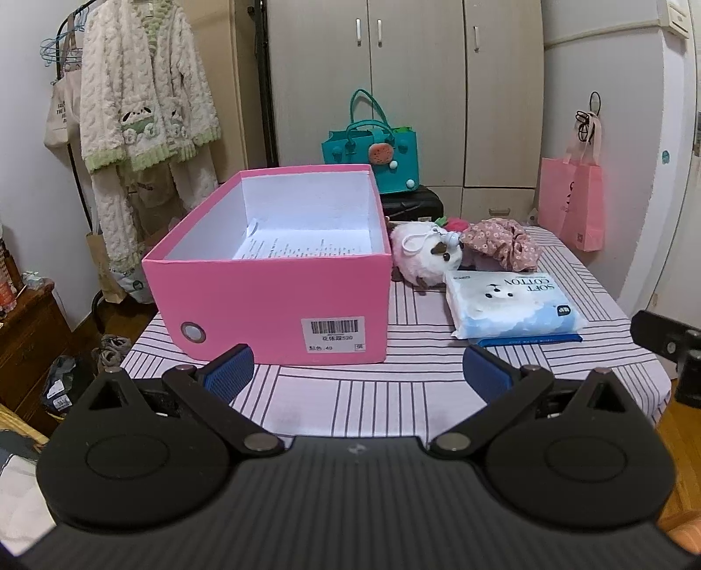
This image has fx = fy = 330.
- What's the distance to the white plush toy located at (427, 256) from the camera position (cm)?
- 36.0 cm
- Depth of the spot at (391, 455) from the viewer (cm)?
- 5.4 cm
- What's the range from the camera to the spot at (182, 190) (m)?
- 1.131 m
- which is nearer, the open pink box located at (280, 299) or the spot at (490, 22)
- the open pink box located at (280, 299)
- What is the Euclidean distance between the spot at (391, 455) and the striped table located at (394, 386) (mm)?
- 212 mm
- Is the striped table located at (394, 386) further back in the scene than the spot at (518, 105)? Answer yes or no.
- no
